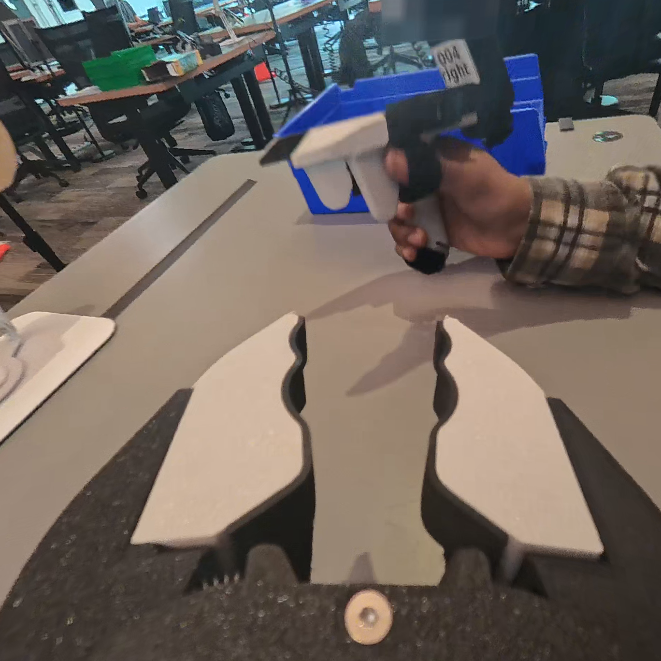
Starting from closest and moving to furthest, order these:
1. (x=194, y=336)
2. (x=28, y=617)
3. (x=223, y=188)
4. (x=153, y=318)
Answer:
(x=28, y=617)
(x=194, y=336)
(x=153, y=318)
(x=223, y=188)

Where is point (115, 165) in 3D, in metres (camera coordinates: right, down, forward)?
(-1.972, -1.533, 3.996)

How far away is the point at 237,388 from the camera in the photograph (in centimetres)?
9.4

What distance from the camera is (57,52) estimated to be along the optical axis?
2768 millimetres

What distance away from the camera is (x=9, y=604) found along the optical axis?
58 mm

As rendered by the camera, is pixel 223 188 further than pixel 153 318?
Yes

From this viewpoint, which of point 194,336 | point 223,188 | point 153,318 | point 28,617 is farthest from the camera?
point 223,188

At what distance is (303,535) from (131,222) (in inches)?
23.65

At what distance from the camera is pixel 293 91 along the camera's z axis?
2.980m

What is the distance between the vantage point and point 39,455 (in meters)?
0.329

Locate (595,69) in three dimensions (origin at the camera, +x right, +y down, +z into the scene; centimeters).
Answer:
(113.7, -110.8, 159.9)

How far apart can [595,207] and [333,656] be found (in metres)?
0.316

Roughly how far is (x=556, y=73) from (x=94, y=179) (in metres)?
3.717

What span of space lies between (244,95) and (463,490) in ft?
11.594

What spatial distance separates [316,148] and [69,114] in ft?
20.678

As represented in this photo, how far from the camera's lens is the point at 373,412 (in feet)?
0.895

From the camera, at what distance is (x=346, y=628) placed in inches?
1.85

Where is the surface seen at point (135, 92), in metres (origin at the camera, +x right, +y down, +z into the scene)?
(-0.916, -1.136, 2.058)

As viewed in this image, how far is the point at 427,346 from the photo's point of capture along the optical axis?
306 millimetres

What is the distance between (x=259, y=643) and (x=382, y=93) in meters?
0.658

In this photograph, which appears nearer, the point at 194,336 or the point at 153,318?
the point at 194,336

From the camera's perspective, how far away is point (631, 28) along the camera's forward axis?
1435mm
